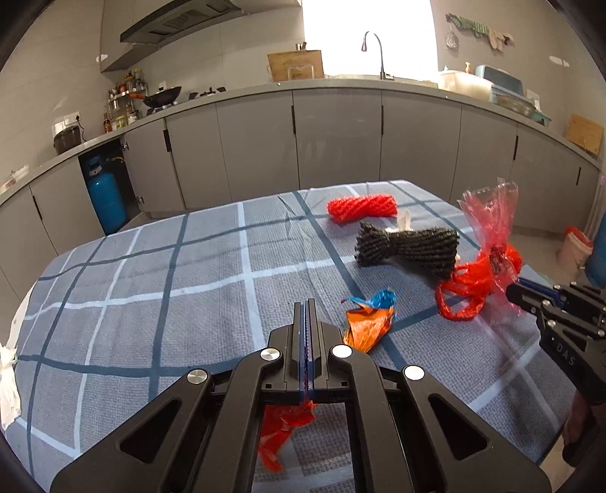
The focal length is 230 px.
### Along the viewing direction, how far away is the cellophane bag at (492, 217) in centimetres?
14.4

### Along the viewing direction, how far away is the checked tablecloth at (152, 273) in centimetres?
27.4

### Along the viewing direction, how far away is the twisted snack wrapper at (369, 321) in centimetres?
15.8

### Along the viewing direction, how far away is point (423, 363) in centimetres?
15.8

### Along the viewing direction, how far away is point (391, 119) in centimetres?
93.3

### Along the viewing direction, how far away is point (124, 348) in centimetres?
17.7

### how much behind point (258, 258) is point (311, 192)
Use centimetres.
14.8

